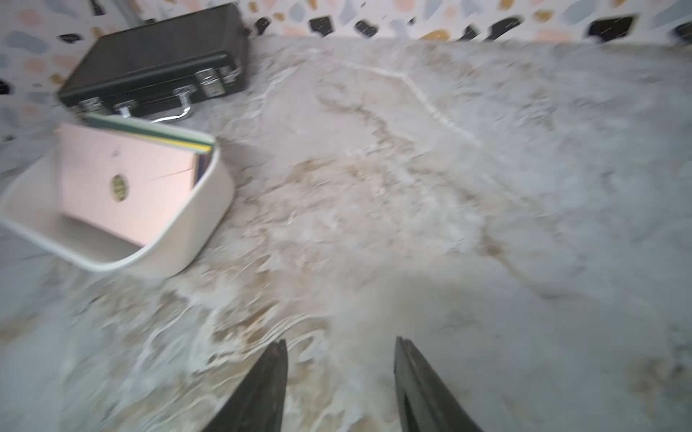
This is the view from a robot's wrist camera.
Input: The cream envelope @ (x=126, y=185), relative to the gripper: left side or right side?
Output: left
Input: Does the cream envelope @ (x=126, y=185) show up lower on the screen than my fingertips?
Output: no
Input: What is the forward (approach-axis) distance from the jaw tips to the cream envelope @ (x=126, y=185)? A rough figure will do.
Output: 21cm
